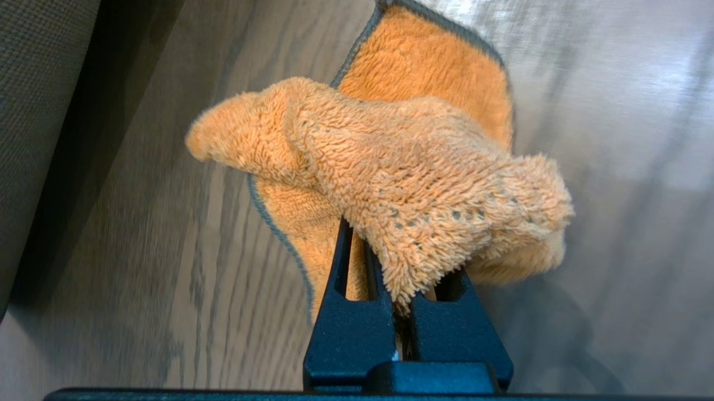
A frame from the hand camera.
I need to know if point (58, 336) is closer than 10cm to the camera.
No.
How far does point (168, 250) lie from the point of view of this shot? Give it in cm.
It's 20.9cm away.
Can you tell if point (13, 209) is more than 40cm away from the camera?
No.
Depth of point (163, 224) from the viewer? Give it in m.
Point (163, 224) sits about 0.208m away.
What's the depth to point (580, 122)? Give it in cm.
Somewhere near 10.6cm.
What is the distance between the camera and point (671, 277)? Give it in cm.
I'd say 11.0cm.
